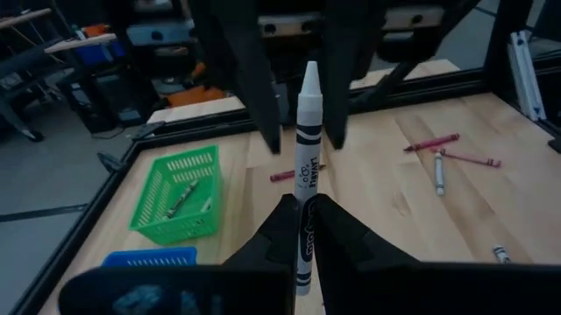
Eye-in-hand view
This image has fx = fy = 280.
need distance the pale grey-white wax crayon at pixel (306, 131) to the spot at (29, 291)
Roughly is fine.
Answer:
46cm
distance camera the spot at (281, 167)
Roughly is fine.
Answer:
48cm
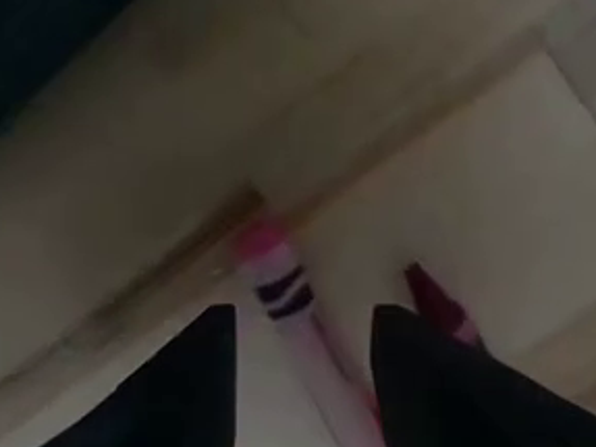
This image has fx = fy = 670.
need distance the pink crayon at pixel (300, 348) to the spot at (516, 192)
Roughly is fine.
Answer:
5cm
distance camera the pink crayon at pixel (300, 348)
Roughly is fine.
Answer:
12cm
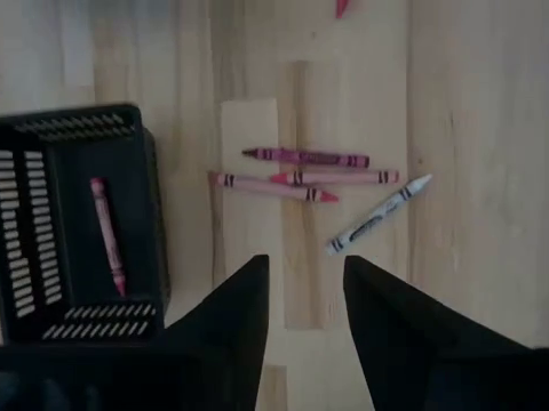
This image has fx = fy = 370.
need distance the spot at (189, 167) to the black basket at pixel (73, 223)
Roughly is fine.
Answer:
10cm
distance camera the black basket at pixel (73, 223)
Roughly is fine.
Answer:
29cm
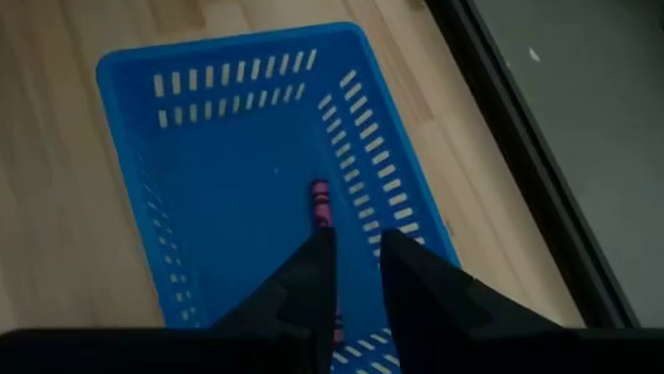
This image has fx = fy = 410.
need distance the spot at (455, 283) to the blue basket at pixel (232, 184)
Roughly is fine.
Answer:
15cm
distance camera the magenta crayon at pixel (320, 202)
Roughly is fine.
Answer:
21cm
